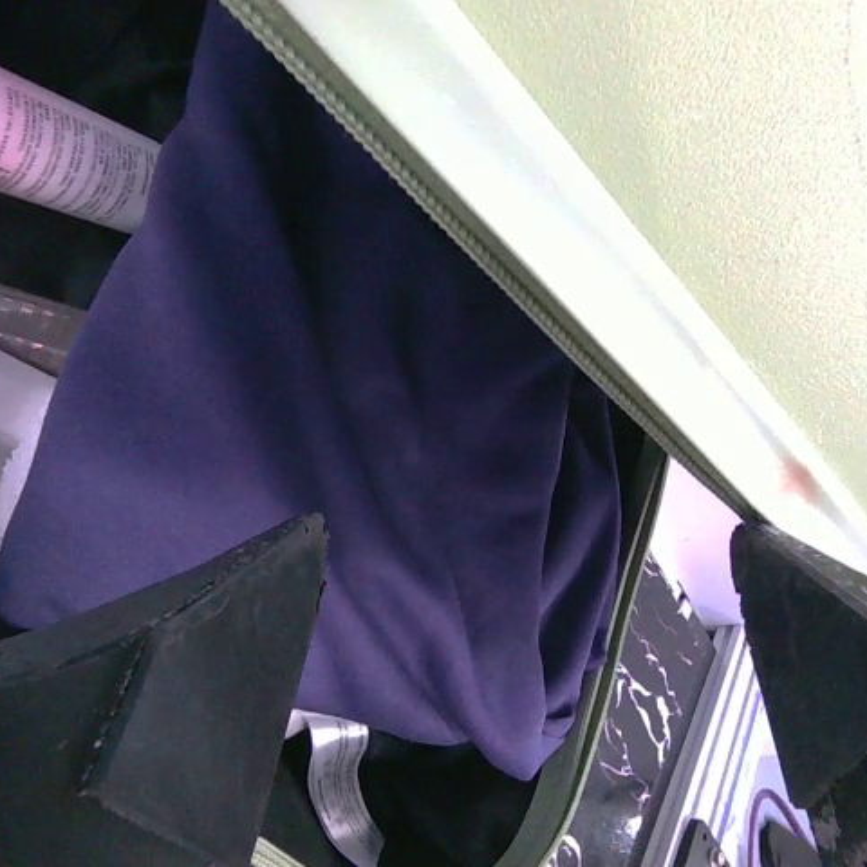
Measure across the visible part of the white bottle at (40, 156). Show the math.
Actual size ~ 4.3 cm
Edges: (27, 198), (61, 95)
Size in the image = sqrt((61 - 27)**2 + (198 - 95)**2) = 108 px
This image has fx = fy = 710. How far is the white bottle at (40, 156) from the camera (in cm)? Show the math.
Distance = focal length * actual size / size in the image = 710 * 4.3 / 108 = 28.3 cm
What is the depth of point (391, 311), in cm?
32.5
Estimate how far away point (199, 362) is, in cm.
23.7
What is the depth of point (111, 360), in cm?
21.8
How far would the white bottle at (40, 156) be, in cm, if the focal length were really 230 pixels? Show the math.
Distance = focal length * actual size / size in the image = 230 * 4.3 / 108 = 9.2 cm
